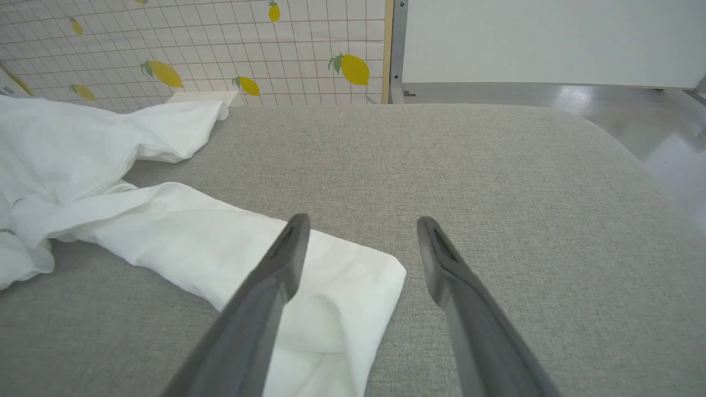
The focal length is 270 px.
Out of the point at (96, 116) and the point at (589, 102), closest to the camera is the point at (96, 116).
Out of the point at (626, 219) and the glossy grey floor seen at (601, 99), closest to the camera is the point at (626, 219).
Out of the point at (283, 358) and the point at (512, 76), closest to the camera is the point at (283, 358).
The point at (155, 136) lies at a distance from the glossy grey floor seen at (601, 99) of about 140.1 centimeters.
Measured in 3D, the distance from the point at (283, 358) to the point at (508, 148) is 29.3 centimeters.
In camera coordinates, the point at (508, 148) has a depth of 29.5 centimeters.
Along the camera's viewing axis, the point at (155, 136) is 27.8 centimeters out.
